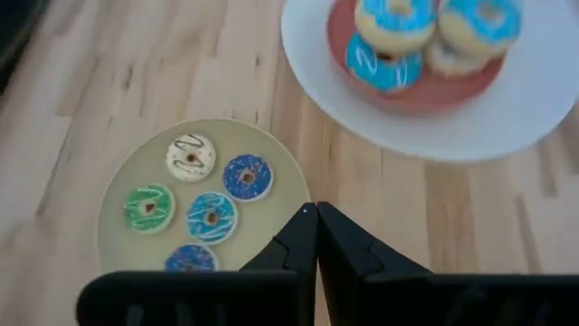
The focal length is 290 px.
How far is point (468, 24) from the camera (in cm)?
26.5
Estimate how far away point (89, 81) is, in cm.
35.1
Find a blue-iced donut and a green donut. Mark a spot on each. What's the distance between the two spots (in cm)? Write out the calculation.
Blue-iced donut: pixel (212, 213), depth ≈ 27.3 cm
Green donut: pixel (149, 204), depth ≈ 27.8 cm
Difference in the image plane ≈ 6.2 cm
Depth difference = 27.8 - 27.3 = 0.5 cm
Total distance = √(difference in the image plane² + depth difference²) = √(6.2² + 0.5²) = 6.2 cm
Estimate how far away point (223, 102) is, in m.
0.336
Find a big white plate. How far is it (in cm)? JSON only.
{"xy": [523, 104], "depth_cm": 32.4}
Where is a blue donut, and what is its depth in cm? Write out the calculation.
Location: (389, 76)
Edges: (346, 55), (419, 77)
Size in the image = √((419 - 346)² + (77 - 55)²) = 76 px
True size ≈ 8.0 cm
Depth = focal length × true size / size in the image = 290 × 8.0 / 76 = 30.5 cm
